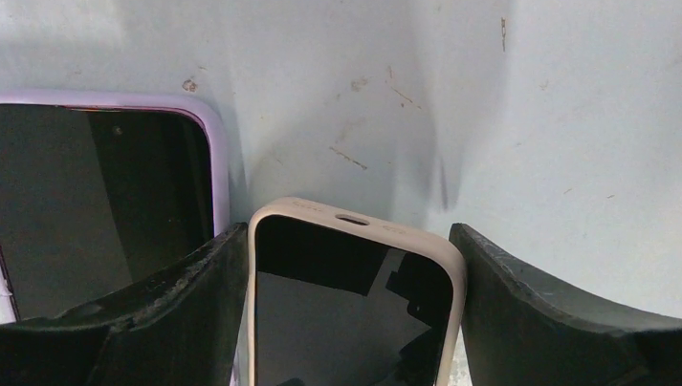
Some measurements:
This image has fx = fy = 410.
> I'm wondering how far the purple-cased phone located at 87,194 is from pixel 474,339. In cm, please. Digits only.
13.0
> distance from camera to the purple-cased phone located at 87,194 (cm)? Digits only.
13.4
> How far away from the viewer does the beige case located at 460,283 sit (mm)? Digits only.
125
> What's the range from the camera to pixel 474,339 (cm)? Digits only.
12.4
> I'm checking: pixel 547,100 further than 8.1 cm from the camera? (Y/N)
Y
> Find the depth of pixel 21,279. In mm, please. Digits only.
144
